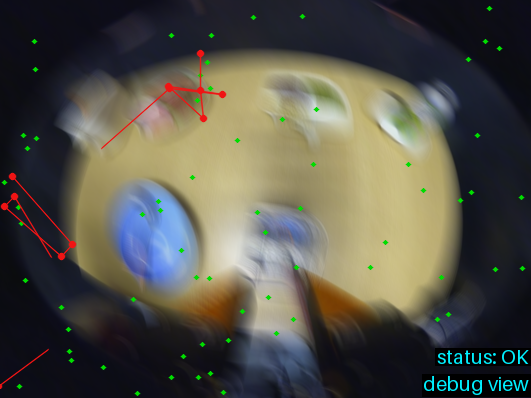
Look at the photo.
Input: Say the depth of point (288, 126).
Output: 30.8 centimetres.
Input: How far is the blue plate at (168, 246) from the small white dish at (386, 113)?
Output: 54.0 centimetres.
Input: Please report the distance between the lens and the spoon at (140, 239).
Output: 27.6 centimetres.
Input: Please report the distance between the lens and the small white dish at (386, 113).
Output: 28.8 centimetres.
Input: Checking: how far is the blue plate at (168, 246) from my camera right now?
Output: 28.5 centimetres.
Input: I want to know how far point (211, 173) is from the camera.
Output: 30.5 centimetres.
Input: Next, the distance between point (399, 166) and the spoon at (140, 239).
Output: 52.3 centimetres.
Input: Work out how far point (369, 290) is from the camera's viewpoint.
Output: 24.5 centimetres.
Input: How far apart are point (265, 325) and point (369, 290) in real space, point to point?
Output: 19.9 centimetres.
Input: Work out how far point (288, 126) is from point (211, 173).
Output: 16.9 centimetres.
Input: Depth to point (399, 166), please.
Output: 28.0 centimetres.
